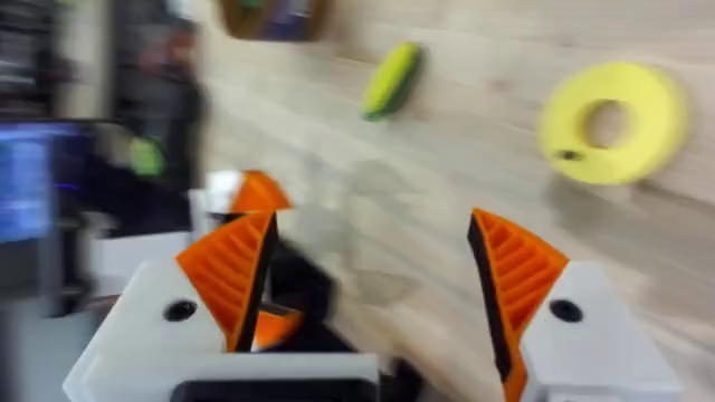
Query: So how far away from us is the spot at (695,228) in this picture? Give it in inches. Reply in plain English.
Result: The camera's distance to the spot at (695,228) comes out to 11.3 inches.
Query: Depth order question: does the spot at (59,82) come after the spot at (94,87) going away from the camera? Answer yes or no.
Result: Yes.
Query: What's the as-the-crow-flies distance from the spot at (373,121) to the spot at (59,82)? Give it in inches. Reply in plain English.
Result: Straight-line distance, the spot at (373,121) to the spot at (59,82): 106.4 inches.
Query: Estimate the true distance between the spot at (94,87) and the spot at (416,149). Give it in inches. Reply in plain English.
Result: The 3D distance between the spot at (94,87) and the spot at (416,149) comes to 80.7 inches.
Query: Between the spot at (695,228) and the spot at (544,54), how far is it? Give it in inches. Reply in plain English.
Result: A string stretched from the spot at (544,54) to the spot at (695,228) would measure 6.8 inches.
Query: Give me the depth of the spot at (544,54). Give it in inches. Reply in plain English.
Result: In this image, the depth of the spot at (544,54) is roughly 13.6 inches.
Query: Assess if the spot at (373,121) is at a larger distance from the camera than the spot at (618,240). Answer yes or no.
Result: Yes.
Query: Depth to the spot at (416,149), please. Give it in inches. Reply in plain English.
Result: The z-distance from the camera to the spot at (416,149) is 17.9 inches.
